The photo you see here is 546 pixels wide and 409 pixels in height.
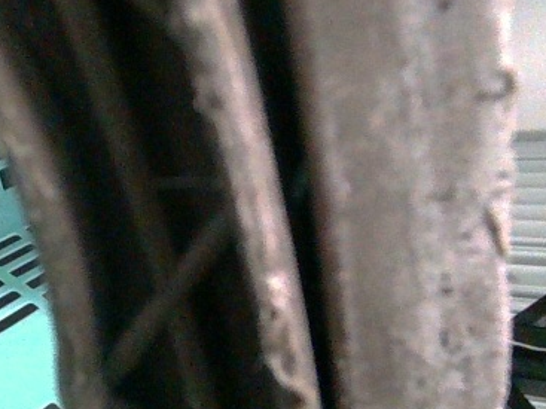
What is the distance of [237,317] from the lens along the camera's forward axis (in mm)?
54

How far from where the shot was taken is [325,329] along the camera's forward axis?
5.4 cm

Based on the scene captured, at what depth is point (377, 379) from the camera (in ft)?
0.18

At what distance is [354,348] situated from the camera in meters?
0.05
